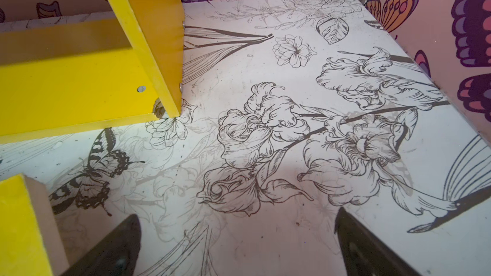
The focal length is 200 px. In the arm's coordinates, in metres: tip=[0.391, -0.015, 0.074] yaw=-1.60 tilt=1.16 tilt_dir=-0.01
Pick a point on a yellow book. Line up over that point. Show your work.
Yellow book: at (12, 253)
Spot straight below the gripper: (241, 247)
Gap right in the picture: about -0.126 m
Gap up in the picture: about -0.006 m
Picture right, in the arm's axes = (cos(yaw), sin(yaw)) = (cos(-1.60), sin(-1.60)) = (-0.029, -1.000)
Picture up, in the arm's axes = (-sin(yaw), cos(yaw)) = (1.000, -0.029)
Move = gap right * picture right + gap up * picture up = -0.126 * (-0.029, -1.000) + (-0.006) * (1.000, -0.029) = (-0.002, 0.126) m
New position = tip + move = (0.391, -0.015) + (-0.002, 0.126) = (0.389, 0.111) m
Distance to move = sqrt((-0.002)^2 + 0.126^2) = 0.126 m
Lined up before the move (within 0.02 m)? 0.126 >= 0.02, so no
